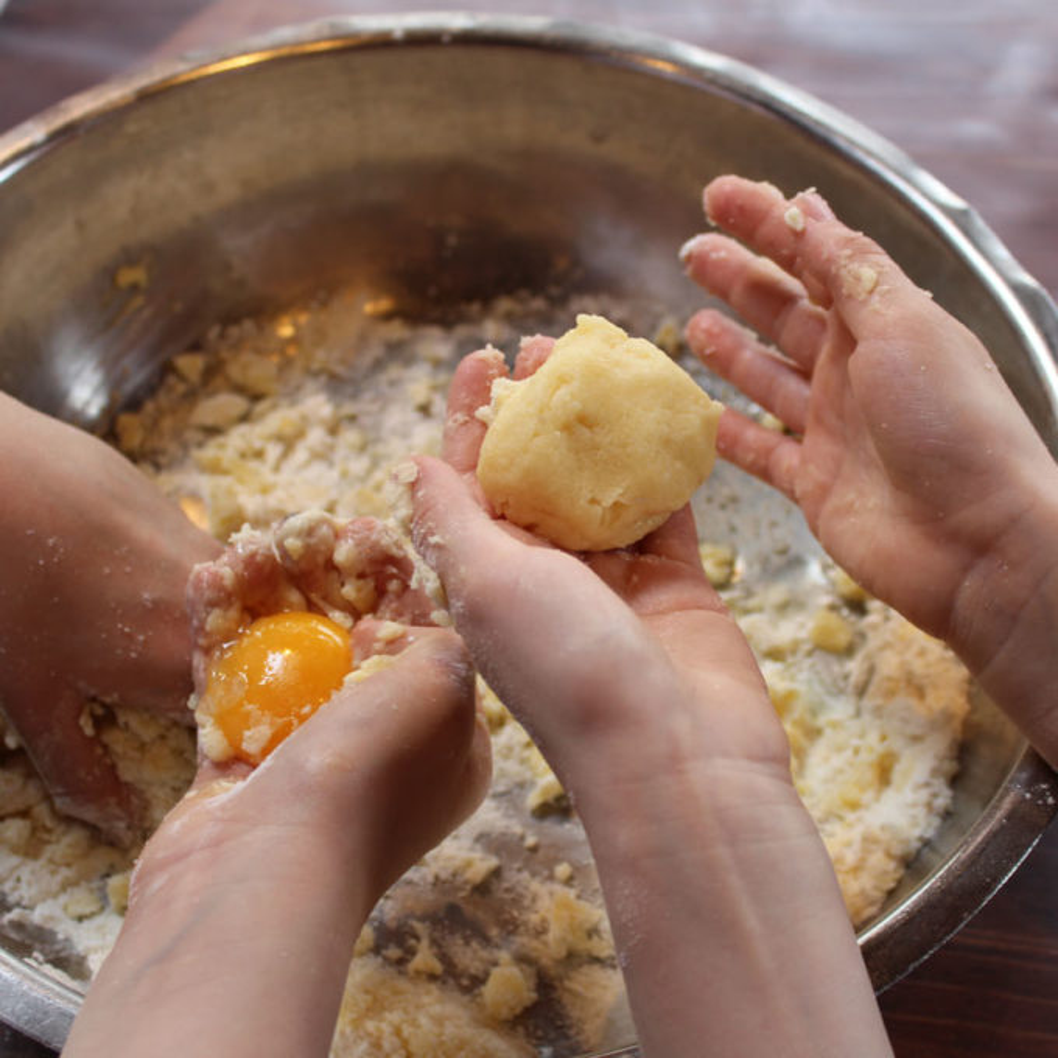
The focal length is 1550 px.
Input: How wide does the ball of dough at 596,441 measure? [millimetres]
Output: Best guess: 58 millimetres.
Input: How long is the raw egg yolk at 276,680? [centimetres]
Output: It comes to about 4.0 centimetres.
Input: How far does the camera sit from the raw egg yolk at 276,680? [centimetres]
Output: It's roughly 38.8 centimetres from the lens.
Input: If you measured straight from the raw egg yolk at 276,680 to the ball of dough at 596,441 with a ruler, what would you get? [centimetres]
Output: Somewhere around 10.0 centimetres.
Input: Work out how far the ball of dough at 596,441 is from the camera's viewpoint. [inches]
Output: 15.0 inches or so.
